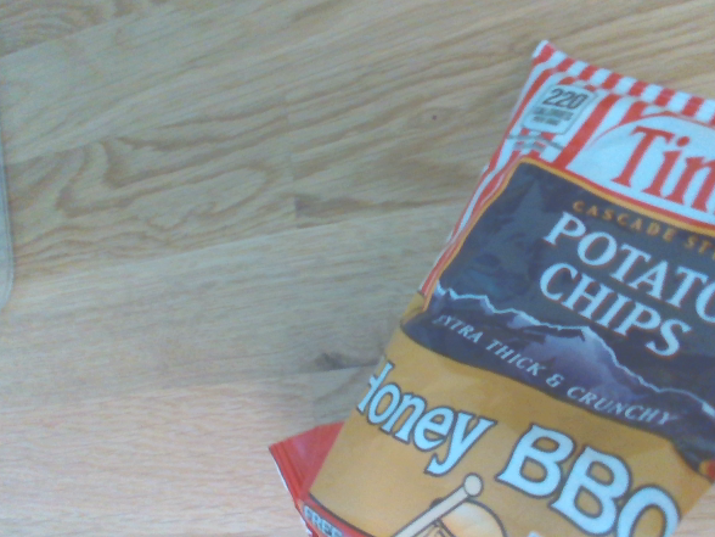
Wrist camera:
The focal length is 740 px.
<question>I want to know how far the spot at (x=299, y=284) is from the camera.
A: 54.8 centimetres
B: 5.8 centimetres
C: 25.9 centimetres
D: 12.2 centimetres</question>
<answer>C</answer>
<question>Which is closer to the camera if you compare the spot at (x=404, y=16) and the spot at (x=23, y=136)?
A: the spot at (x=404, y=16)
B: the spot at (x=23, y=136)</question>
<answer>A</answer>
<question>Quick one: depth of the spot at (x=264, y=284)?
A: 17.9 centimetres
B: 8.3 centimetres
C: 12.2 centimetres
D: 26.4 centimetres</question>
<answer>D</answer>
<question>Please compute the straight-line distance between the spot at (x=403, y=91) and the spot at (x=23, y=136).
A: 16.6 centimetres
B: 8.9 centimetres
C: 31.1 centimetres</question>
<answer>A</answer>
